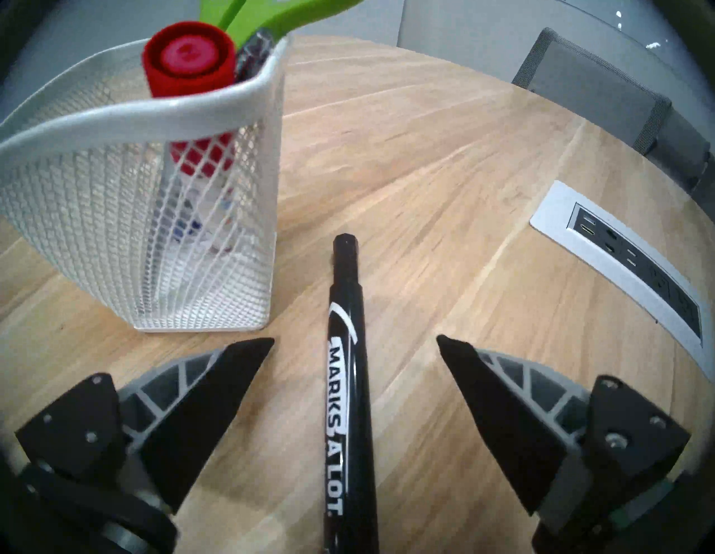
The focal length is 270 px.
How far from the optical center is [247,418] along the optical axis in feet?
0.354

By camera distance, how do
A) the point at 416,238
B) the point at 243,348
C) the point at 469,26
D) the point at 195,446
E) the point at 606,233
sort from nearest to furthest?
the point at 195,446 < the point at 243,348 < the point at 416,238 < the point at 606,233 < the point at 469,26

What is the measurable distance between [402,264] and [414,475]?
113 mm

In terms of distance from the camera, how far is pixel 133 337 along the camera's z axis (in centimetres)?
12.2

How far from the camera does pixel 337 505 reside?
78 millimetres

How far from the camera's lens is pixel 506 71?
70.99 inches

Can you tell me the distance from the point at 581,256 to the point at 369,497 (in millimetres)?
230

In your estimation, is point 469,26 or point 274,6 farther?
point 469,26

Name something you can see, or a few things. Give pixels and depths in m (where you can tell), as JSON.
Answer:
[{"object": "red-capped white marker", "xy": [189, 61]}, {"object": "black marker", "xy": [348, 387], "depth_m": 0.103}]

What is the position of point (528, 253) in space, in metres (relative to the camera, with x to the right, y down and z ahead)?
(0.129, -0.012, 0.192)

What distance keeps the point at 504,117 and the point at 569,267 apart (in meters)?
0.319

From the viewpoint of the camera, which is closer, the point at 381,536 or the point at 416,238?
the point at 381,536

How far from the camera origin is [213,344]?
12.6 centimetres

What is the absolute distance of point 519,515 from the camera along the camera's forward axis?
9.0 cm

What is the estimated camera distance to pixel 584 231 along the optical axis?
0.219m

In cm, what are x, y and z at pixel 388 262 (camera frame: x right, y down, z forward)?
(2.1, -0.5, 17.1)

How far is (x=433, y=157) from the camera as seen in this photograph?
0.875 ft

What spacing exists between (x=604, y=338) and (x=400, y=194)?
17.9 centimetres
